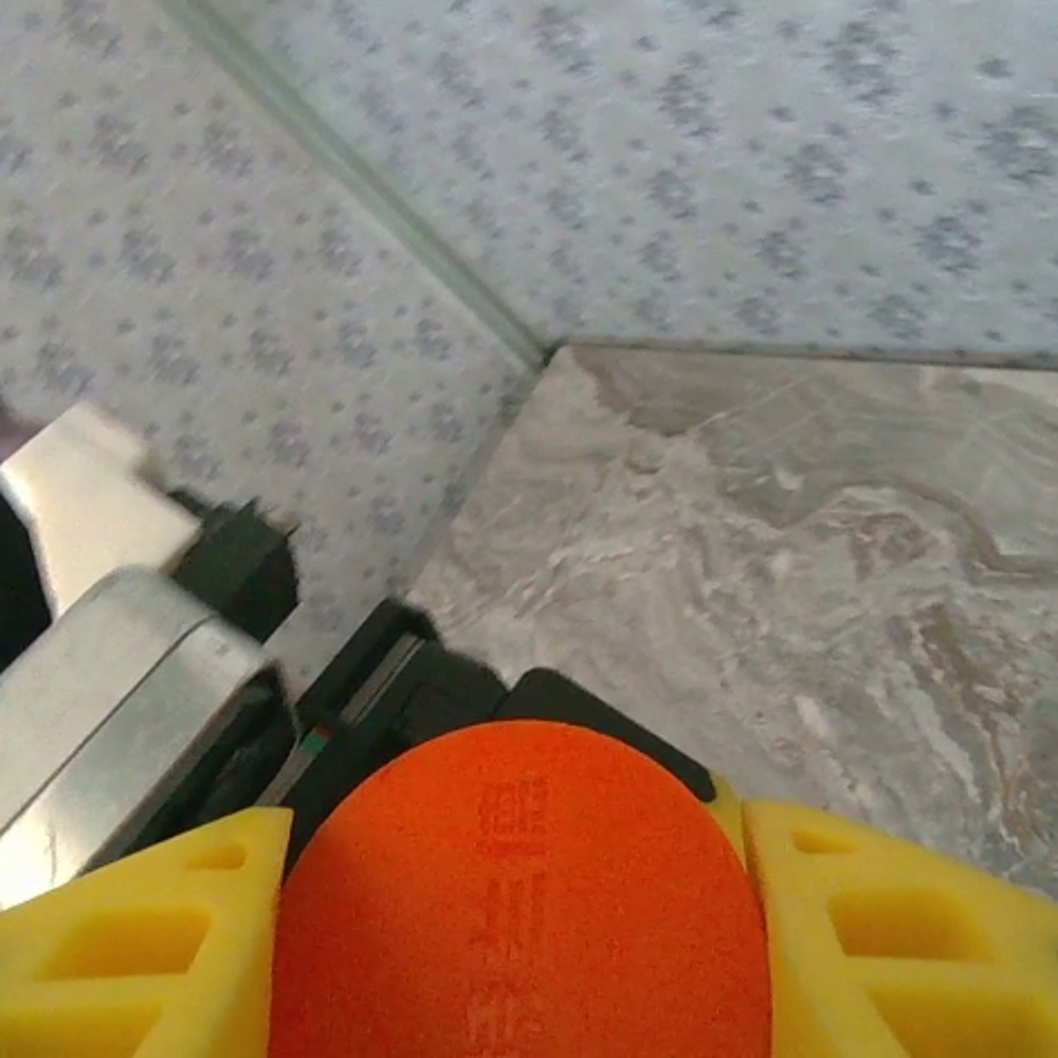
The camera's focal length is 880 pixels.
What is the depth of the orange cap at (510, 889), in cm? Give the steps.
True size ~ 4.0 cm
Endpoints: (284, 889), (751, 889)
Size in pixels = 751 - 284 = 467 px
Distance = focal length * true size / size in pixels = 880 * 4.0 / 467 = 7.5 cm
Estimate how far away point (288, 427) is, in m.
0.827
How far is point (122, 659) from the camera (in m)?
0.098
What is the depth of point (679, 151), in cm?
56.3
